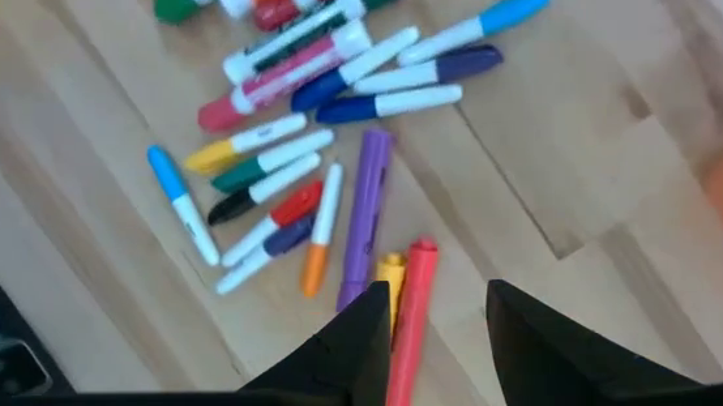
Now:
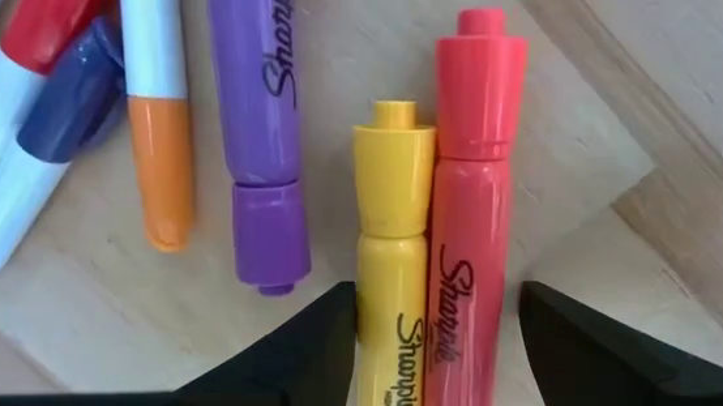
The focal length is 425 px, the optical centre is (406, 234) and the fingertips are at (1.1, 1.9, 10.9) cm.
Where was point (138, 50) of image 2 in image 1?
[319, 230]
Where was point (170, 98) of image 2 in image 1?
[324, 245]
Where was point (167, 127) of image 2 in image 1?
[321, 254]
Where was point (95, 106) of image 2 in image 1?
[295, 241]
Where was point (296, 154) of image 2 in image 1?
[368, 273]
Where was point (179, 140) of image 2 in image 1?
[323, 258]
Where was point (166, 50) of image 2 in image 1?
[327, 229]
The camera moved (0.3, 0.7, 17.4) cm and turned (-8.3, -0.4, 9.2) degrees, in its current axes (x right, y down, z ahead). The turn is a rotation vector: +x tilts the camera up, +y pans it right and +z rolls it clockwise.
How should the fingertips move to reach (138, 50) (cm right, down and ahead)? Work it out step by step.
Match in image 1: (319, 230)
Lens distortion: small
With the camera's turn undone = (319, 230) rotated by (8.3, 0.4, -9.2) degrees = (317, 182)
Parallax in x = 317 - 138 = 179 px
Pixels from centre = 317 - 406 = -89 px
Depth = (focal length × move right - pixels from centre × move ahead) / parallax = (425 × 0.3 - (-89) × 17.4) / 179 = (127.5 - (-1548.6)) / 179 = 1676.1 / 179 = 9.4 cm
Right of the camera = (x - centre x) × depth / focal length = (138 - 406) × 9.4 / 425 = -5.9 cm
Down from the camera = (y - centre y) × depth / focal length = (50 - 234) × 9.4 / 425 = -4.1 cm
From the fingertips = (right, down, depth) - fingertips = (-5.9, -4.1, 9.4) - (1.1, 1.9, 10.9) = (-7.0, -6.0, -1.5) cm
Would the fingertips close on that exact spot? no
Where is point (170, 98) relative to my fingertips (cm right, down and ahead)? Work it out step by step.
Match in image 1: (324, 245)
Lens distortion: small
With the camera's turn undone = (324, 245) rotated by (8.3, 0.4, -9.2) degrees = (325, 196)
Parallax in x = 325 - 170 = 155 px
Pixels from centre = 325 - 406 = -81 px
Depth = (focal length × move right - pixels from centre × move ahead) / parallax = (425 × 0.3 - (-81) × 17.4) / 155 = (127.5 - (-1409.4)) / 155 = 1536.9 / 155 = 9.9 cm
Right of the camera = (x - centre x) × depth / focal length = (170 - 406) × 9.9 / 425 = -5.5 cm
Down from the camera = (y - centre y) × depth / focal length = (98 - 234) × 9.9 / 425 = -3.2 cm
From the fingertips = (right, down, depth) - fingertips = (-5.5, -3.2, 9.9) - (1.1, 1.9, 10.9) = (-6.6, -5.1, -1.0) cm
Would the fingertips close on that exact spot? no
